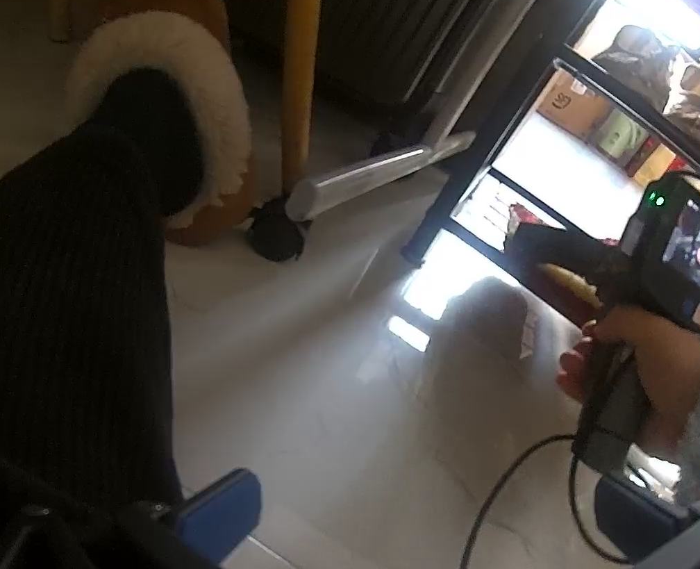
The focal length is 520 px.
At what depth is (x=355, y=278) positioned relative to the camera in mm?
444

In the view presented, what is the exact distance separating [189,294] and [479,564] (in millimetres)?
254

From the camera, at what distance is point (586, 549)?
11.90 inches

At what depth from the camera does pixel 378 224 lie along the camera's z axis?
54.5 centimetres

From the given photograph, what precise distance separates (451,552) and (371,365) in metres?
0.146

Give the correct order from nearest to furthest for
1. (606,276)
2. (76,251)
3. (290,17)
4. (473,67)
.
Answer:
1. (76,251)
2. (606,276)
3. (290,17)
4. (473,67)

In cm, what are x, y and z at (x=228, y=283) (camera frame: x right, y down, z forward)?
(-8.8, -0.2, 36.7)

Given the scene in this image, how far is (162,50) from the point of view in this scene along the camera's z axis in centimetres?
29.2

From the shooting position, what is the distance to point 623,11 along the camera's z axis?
8.087 ft

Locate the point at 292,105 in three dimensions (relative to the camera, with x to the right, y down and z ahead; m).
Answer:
(-0.053, -0.156, 0.431)

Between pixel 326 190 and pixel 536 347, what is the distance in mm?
272

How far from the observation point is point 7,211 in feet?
0.642

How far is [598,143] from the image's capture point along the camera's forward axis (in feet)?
8.641

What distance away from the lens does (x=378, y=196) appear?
23.62 inches

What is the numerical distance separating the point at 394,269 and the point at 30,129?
0.386m

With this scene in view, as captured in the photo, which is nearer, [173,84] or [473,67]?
[173,84]

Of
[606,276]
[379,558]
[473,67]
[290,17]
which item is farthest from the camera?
[473,67]

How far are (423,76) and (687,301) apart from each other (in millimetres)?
442

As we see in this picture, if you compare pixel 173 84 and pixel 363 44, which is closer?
pixel 173 84

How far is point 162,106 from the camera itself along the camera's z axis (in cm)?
31.1

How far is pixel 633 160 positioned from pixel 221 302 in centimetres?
290.5

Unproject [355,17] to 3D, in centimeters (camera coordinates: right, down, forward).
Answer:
(-0.3, -33.4, 58.2)
